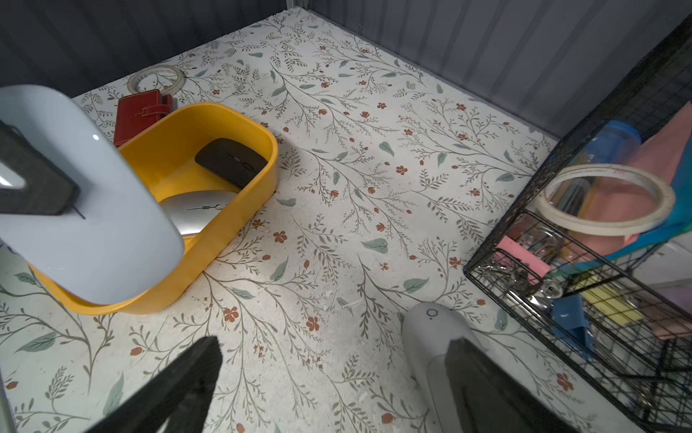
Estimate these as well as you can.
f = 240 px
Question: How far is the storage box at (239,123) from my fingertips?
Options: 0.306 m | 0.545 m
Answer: 0.306 m

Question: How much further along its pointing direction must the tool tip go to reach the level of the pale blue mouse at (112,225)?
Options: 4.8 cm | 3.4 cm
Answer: 4.8 cm

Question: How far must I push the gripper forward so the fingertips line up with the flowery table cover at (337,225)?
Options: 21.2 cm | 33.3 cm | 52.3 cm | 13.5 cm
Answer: 21.2 cm

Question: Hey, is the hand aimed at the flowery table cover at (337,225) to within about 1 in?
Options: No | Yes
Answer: No

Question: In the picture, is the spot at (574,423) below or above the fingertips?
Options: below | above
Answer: below

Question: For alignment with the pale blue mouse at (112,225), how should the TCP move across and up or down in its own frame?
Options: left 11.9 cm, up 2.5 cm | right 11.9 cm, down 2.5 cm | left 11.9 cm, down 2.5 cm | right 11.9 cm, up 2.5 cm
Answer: left 11.9 cm, up 2.5 cm

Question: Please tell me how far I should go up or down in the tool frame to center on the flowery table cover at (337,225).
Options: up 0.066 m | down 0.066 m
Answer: down 0.066 m

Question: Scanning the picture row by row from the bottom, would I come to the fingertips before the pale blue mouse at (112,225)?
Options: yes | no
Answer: yes

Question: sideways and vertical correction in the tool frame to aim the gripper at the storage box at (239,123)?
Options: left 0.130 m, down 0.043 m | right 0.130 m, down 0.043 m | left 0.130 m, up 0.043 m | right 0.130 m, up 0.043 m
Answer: left 0.130 m, up 0.043 m

